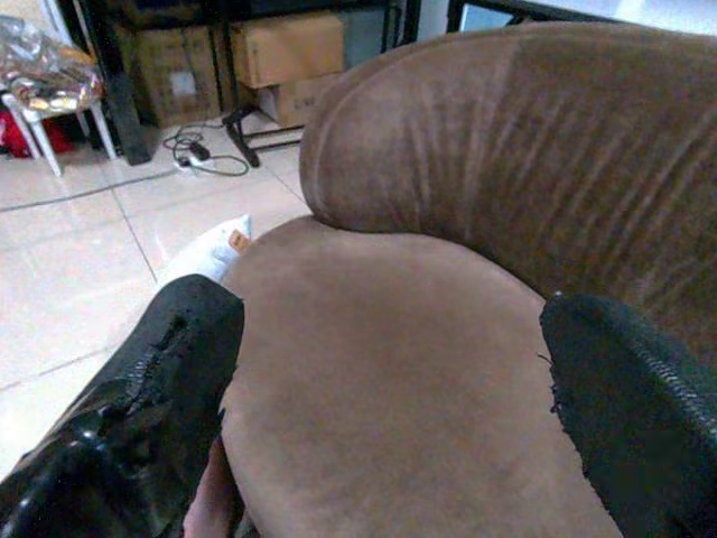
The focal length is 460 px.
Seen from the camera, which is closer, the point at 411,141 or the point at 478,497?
the point at 478,497

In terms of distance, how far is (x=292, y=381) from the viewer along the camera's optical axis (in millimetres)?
552

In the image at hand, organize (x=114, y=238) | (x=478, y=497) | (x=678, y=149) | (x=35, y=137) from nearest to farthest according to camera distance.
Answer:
1. (x=478, y=497)
2. (x=678, y=149)
3. (x=114, y=238)
4. (x=35, y=137)

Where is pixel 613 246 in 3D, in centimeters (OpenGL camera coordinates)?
(34.0, 2.5, -61.1)

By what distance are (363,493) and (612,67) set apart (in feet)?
2.100

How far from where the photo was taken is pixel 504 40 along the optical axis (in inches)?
28.81

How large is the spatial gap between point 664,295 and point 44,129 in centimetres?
187.0

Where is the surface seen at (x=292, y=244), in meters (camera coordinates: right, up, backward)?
(-0.115, 0.034, -0.785)

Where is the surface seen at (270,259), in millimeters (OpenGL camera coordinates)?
(-147, 9, -751)

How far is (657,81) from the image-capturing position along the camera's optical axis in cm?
59.8

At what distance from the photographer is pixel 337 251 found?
766 mm

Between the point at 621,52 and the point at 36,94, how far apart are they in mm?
1722

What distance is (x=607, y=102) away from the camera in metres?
0.631

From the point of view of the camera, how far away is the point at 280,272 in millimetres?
708

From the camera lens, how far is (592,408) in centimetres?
8.5

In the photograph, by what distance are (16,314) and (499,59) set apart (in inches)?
49.74

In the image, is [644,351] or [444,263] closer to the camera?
[644,351]

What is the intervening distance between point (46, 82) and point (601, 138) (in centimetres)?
169.9

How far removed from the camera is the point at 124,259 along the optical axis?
1.337 m

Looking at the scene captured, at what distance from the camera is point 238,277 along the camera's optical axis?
2.400ft

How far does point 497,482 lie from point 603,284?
31.6cm

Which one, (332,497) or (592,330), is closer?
(592,330)

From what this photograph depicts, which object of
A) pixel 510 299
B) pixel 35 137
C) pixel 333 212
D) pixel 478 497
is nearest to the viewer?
pixel 478 497
